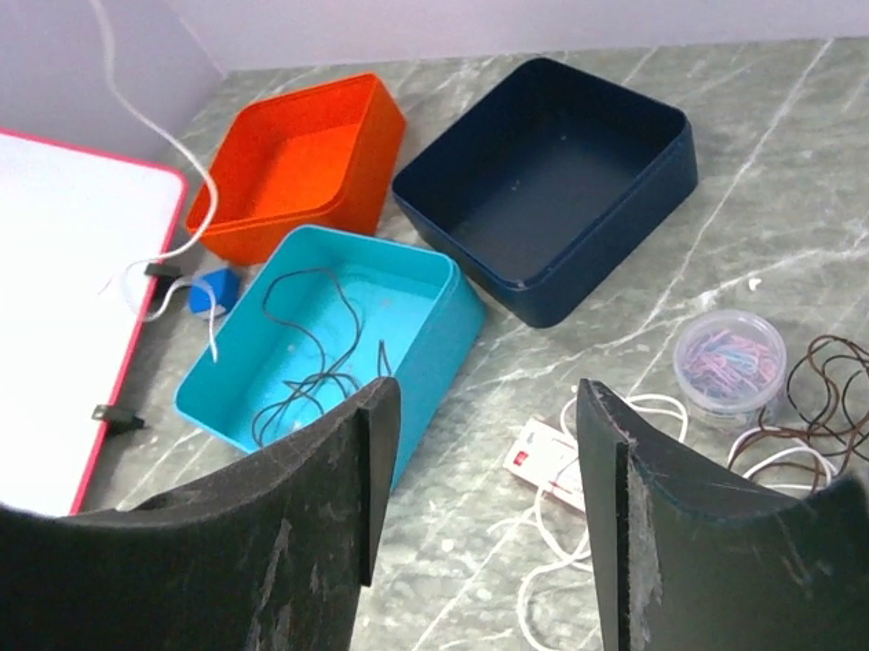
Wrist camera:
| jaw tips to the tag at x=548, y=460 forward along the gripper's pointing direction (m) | 0.09 |
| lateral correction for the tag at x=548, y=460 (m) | right: 0.03 |
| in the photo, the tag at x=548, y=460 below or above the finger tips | below |
